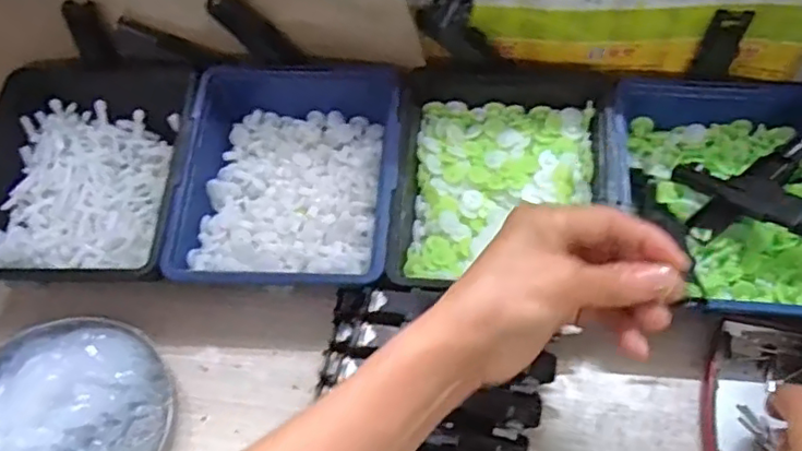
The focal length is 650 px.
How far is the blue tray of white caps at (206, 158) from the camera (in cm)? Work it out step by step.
Edge pixels: (179, 173), (398, 173)
Real size ≈ 15.3 cm
Size in the image = 398 − 179 = 219 px
Depth = focal length × real size ÷ size in the image = 650 × 15.3 ÷ 219 = 45.4 cm
